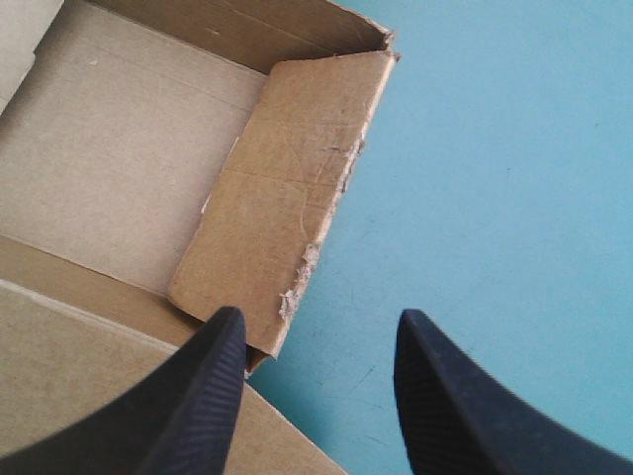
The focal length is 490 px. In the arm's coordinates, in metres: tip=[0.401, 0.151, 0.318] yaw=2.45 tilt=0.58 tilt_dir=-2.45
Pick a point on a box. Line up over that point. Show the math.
Box: at (183, 136)
Where the gripper would land: (289, 329)
Error right in the image ≈ -0.070 m
Error up in the image ≈ 0.128 m
Image right, in the arm's axes = (cos(yaw), sin(yaw)) = (cos(2.45), sin(2.45)) = (-0.770, 0.638)
Image up, in the arm's axes = (-sin(yaw), cos(yaw)) = (-0.638, -0.770)
Move = error right × image right + error up × image up = -0.070 × (-0.770, 0.638) + 0.128 × (-0.638, -0.770) = (-0.028, -0.143) m
Goal = tip + move = (0.401, 0.151) + (-0.028, -0.143) = (0.373, 0.008) m
Distance to move = √((-0.028)² + (-0.143)²) = 0.146 m
Lined up already (within 0.02 m)? 0.146 ≥ 0.02, so no
